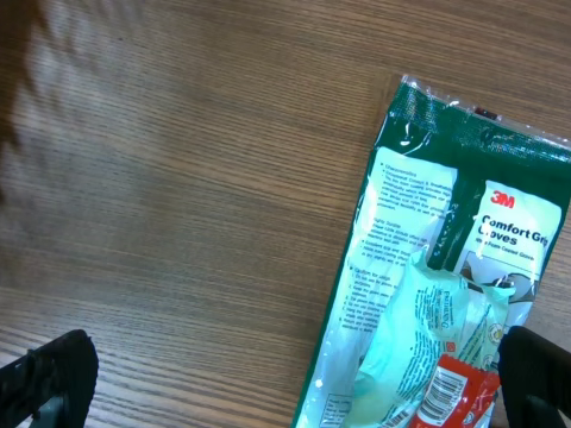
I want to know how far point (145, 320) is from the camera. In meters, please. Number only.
0.248

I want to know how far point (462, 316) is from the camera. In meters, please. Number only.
0.207

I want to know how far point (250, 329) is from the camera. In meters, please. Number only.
0.250

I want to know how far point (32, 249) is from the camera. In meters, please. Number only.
0.245

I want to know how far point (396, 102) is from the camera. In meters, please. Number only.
0.239

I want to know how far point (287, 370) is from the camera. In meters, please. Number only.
0.252

